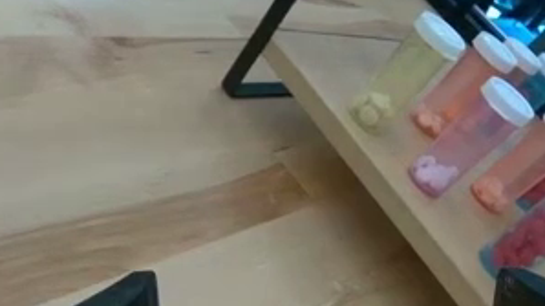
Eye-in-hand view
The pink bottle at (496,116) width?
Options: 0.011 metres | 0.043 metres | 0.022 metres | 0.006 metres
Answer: 0.022 metres
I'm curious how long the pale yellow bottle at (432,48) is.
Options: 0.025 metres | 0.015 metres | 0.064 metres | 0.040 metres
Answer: 0.064 metres
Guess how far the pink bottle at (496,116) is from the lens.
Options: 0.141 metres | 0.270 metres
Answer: 0.270 metres
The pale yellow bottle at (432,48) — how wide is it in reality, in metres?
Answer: 0.022 metres
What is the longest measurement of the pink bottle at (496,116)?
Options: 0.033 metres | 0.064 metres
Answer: 0.064 metres
